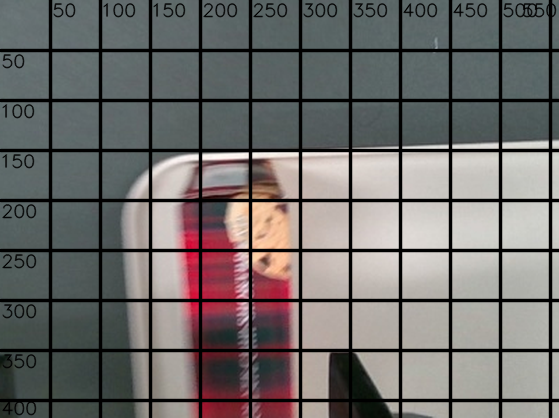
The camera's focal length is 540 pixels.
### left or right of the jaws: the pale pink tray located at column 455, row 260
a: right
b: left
a

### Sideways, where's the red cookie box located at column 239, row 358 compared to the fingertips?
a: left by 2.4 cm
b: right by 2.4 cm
b

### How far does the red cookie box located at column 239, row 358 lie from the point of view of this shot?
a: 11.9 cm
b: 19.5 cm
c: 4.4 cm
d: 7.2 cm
b

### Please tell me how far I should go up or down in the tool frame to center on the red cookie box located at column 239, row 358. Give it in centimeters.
down by 1.6 cm

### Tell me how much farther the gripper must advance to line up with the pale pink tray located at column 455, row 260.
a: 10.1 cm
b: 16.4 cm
a

